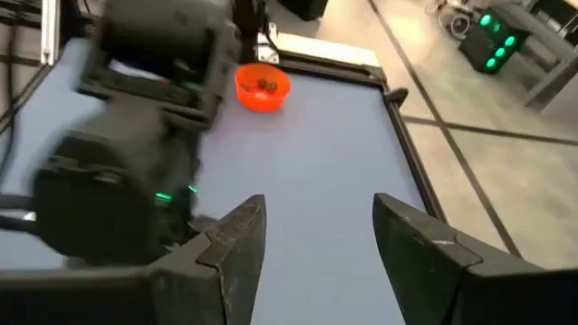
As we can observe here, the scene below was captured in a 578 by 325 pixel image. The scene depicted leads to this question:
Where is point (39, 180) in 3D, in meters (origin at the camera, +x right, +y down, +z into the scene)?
(-0.108, 0.008, 0.130)

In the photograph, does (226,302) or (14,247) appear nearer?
(226,302)

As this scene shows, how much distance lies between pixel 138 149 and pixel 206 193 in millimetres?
341

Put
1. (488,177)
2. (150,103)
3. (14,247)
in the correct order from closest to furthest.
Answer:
(150,103), (14,247), (488,177)

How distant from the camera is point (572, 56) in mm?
2508

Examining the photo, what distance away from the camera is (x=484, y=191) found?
192.3 centimetres

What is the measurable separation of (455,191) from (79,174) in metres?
2.070

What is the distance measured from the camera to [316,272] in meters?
0.430

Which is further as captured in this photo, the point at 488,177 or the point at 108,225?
the point at 488,177

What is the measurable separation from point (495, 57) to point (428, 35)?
0.726 metres

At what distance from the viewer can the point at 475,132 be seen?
92.59 inches

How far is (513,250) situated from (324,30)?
2.274 m

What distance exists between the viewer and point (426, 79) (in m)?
2.698

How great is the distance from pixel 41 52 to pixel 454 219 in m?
1.896

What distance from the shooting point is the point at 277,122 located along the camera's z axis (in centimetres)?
60.5

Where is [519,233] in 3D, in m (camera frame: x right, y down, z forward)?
(1.372, 0.422, 1.769)

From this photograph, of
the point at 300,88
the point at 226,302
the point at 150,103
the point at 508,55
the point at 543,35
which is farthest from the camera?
the point at 508,55

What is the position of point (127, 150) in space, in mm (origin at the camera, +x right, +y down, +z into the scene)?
(-70, -5, 131)

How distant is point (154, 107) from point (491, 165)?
8.128 ft

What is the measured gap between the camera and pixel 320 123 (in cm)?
63.3

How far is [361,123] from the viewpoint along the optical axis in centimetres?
66.6

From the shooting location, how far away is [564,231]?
1873 millimetres

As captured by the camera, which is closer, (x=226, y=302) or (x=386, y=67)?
(x=226, y=302)
